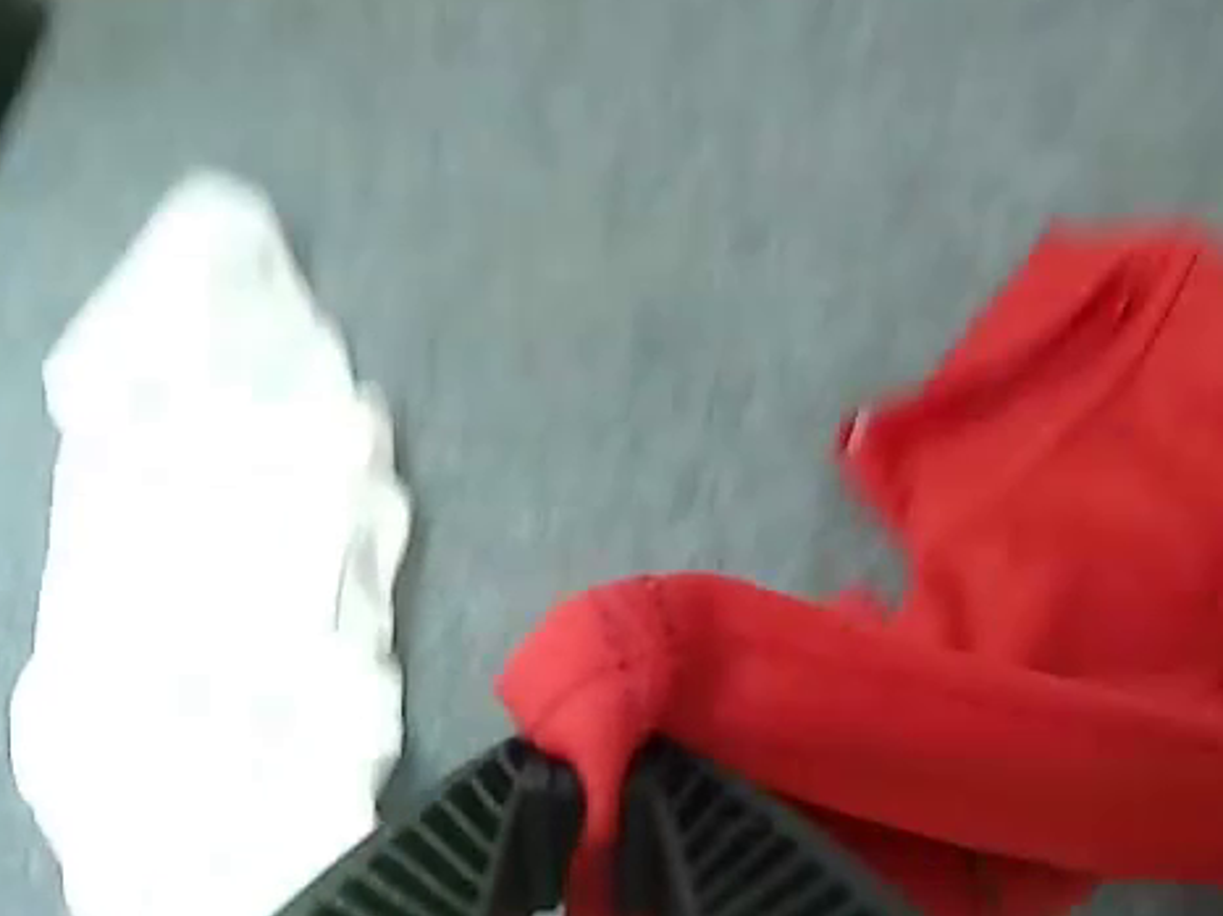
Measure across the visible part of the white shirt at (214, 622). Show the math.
Actual span: about 12.0 cm
Opposite edges: (38, 616), (395, 629)
Span in pixels = sqrt((395 - 38)^2 + (629 - 616)^2) = 357 px
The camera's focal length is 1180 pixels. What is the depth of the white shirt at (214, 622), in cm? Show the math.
Depth = focal length * actual span / span in pixels = 1180 * 12.0 / 357 = 39.7 cm
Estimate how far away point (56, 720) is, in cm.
37.0
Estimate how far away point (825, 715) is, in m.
0.141
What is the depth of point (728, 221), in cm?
42.3
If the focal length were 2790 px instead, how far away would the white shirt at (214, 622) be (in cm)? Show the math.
Depth = focal length * actual span / span in pixels = 2790 * 12.0 / 357 = 93.8 cm
